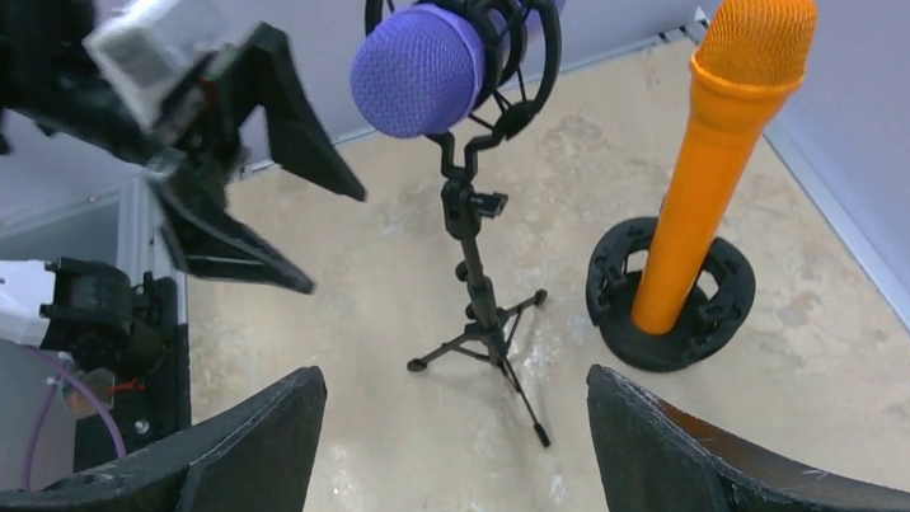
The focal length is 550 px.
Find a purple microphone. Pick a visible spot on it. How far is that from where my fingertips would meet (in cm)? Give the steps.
Where the fingertips would meet: pixel (450, 410), depth ≈ 14.8 cm
Purple microphone: pixel (418, 62), depth ≈ 20.8 cm
Ahead = object depth - fingertip depth = 20.8 - 14.8 = 6.0 cm
Right of the fingertips ≈ -1.3 cm
Down from the fingertips ≈ -12.1 cm
Straight-line distance = √(ahead² + right² + down²) = √(6.0² + (-1.3)² + (-12.1)²) = 13.6 cm
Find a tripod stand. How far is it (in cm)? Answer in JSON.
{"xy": [472, 206], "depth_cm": 31.1}
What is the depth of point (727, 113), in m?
0.255
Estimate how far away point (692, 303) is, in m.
0.377
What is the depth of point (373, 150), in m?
0.720
